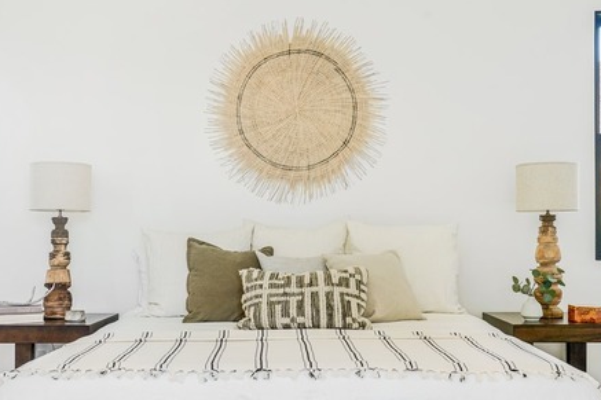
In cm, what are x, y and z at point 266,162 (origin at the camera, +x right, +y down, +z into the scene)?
(-20, -21, 422)

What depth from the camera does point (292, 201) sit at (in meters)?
4.20

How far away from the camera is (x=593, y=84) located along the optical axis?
14.0 feet

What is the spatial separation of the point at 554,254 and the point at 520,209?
304 millimetres

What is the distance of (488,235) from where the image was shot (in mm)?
4197

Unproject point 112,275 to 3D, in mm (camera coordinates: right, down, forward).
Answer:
(-1117, 450, 4172)

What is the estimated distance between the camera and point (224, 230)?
160 inches

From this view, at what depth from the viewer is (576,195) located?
3.69 metres

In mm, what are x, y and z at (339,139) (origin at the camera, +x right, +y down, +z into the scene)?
(227, -352, 4242)

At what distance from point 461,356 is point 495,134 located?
7.35ft

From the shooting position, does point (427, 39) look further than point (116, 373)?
Yes

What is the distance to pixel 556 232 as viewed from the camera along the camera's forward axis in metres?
3.94

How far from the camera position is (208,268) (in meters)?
3.40

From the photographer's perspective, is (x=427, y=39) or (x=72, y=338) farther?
(x=427, y=39)

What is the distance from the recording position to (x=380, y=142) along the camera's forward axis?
4247 millimetres

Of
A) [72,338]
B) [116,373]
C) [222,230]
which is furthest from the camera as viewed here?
[222,230]

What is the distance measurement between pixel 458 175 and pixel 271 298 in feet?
5.47

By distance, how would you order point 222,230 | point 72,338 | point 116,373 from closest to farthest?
1. point 116,373
2. point 72,338
3. point 222,230

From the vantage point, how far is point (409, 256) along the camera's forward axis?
372 cm

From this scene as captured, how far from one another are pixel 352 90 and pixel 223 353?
7.61 ft

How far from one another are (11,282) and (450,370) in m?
2.98

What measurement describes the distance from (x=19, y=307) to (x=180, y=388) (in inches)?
73.3
